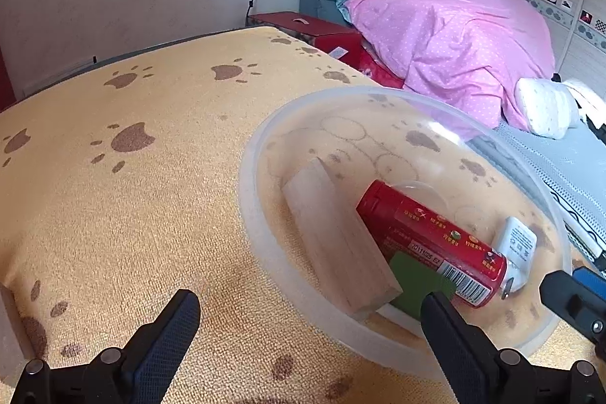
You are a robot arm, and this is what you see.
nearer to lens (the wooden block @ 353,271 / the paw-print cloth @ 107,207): wooden block
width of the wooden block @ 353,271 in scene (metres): 0.032
